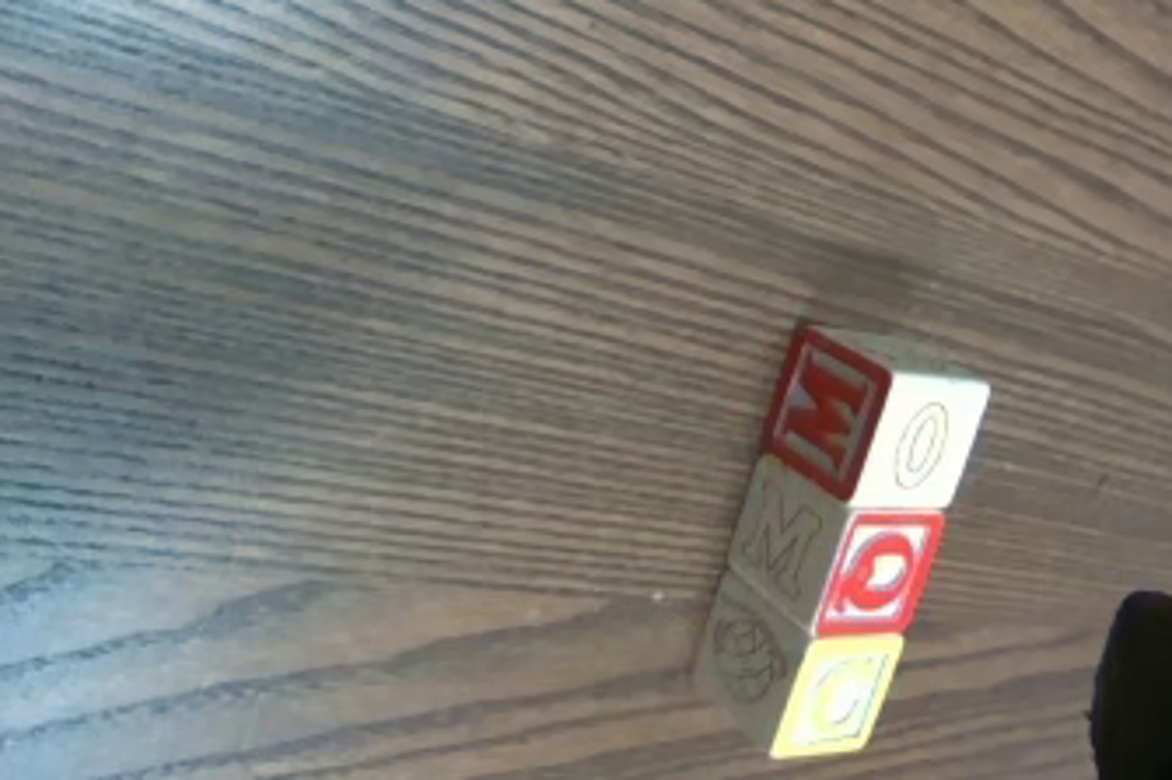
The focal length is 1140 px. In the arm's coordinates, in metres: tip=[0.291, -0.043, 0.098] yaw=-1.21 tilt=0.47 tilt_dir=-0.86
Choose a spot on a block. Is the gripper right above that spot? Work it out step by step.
Block: pixel (876, 407)
Spot straight below the gripper: (194, 272)
Gap right in the picture ~ 0.129 m
Gap up in the picture ~ -0.039 m
Picture right, in the arm's axes = (cos(yaw), sin(yaw)) = (cos(-1.21), sin(-1.21)) = (0.353, -0.936)
Picture up, in the arm's axes = (-sin(yaw), cos(yaw)) = (0.936, 0.353)
Move = gap right * picture right + gap up * picture up = 0.129 * (0.353, -0.936) + (-0.039) * (0.936, 0.353) = (0.009, -0.135) m
Target = tip + move = (0.291, -0.043) + (0.009, -0.135) = (0.300, -0.178) m
Distance to move = sqrt(0.009**2 + (-0.135)**2) = 0.135 m
Lined up (within 0.02 m)? 0.135 >= 0.02, so no
